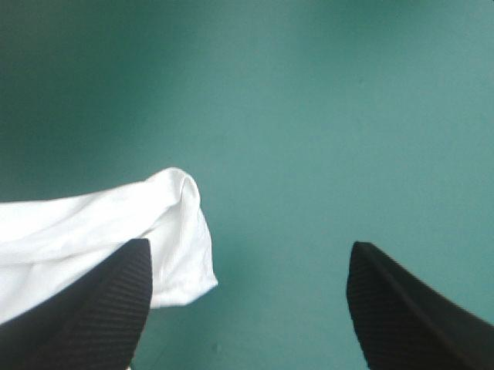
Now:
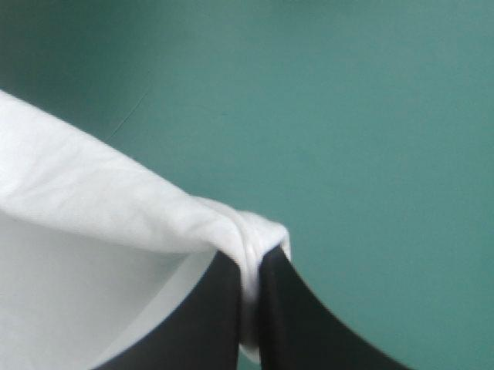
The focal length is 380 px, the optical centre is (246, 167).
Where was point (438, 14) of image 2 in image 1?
[434, 130]
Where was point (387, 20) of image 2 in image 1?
[389, 132]
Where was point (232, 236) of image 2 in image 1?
moved
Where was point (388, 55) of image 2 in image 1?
[388, 162]
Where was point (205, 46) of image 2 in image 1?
[234, 145]
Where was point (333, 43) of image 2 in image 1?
[341, 149]
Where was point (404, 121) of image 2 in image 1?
[397, 221]
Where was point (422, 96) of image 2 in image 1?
[415, 201]
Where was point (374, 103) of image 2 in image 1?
[372, 203]
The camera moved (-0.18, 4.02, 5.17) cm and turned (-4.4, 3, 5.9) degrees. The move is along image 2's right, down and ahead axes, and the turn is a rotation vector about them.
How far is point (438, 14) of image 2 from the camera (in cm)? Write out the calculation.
In image 1: (434, 130)
Lens distortion: small
Corrected for the turn = (434, 130) rotated by (4.4, -3, -5.9) degrees = (406, 84)
Shift in y = 84 - 14 = 70 px
Pixels from centre = 84 - 167 = -83 px
Depth = (focal length × move down - pixels from centre × move ahead) / shift = (380 × 4.02 - (-83) × 5.17) / 70 = (1527.6 - (-429.11)) / 70 = 1956.71 / 70 = 28.0 cm
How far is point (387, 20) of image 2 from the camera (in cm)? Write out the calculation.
In image 1: (389, 132)
Lens distortion: small
Corrected for the turn = (389, 132) rotated by (4.4, -3, -5.9) degrees = (362, 90)
Shift in y = 90 - 20 = 70 px
Pixels from centre = 90 - 167 = -77 px
Depth = (focal length × move down - pixels from centre × move ahead) / shift = (380 × 4.02 - (-77) × 5.17) / 70 = (1527.6 - (-398.09)) / 70 = 1925.69 / 70 = 27.5 cm
